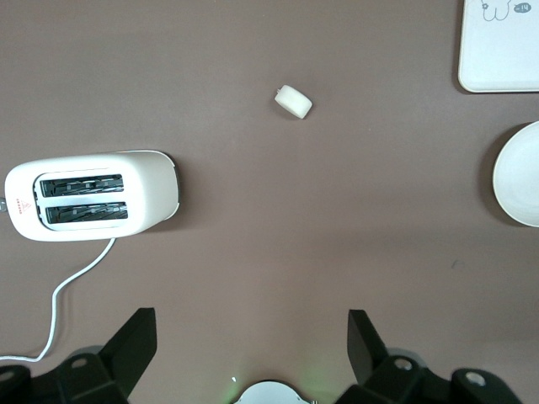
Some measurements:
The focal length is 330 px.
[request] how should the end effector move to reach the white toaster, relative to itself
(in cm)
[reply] Relative to the jaws and in their own frame, the white toaster is 23.9 centimetres left, 4.8 centimetres up and 33.2 centimetres forward.
